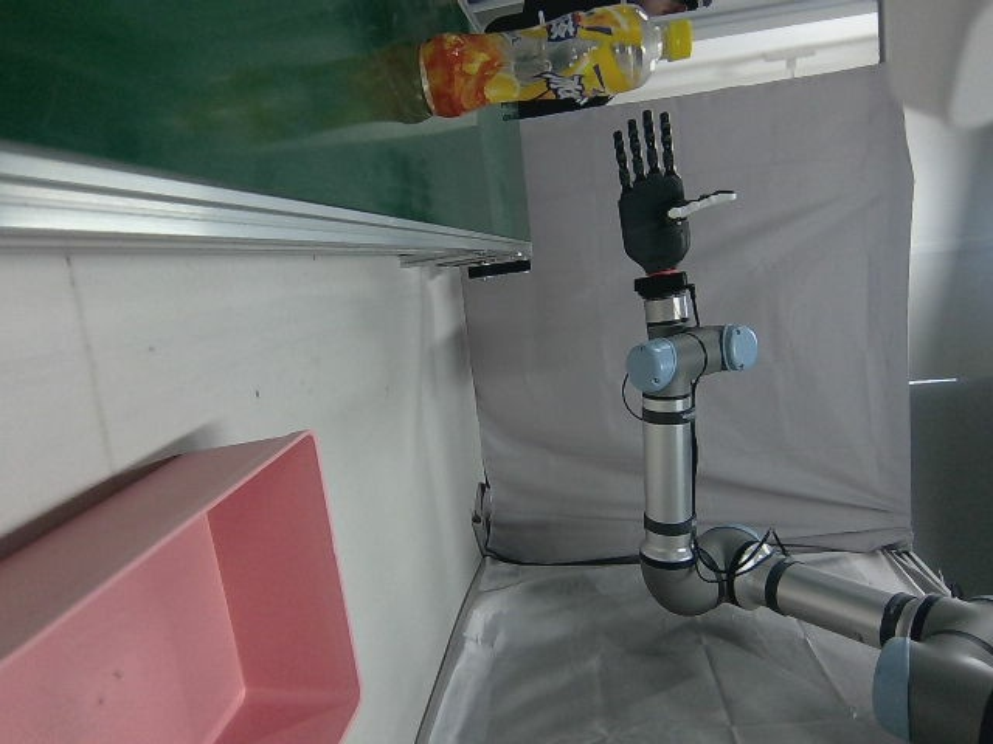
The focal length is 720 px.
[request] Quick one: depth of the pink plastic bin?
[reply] Around 557 mm.
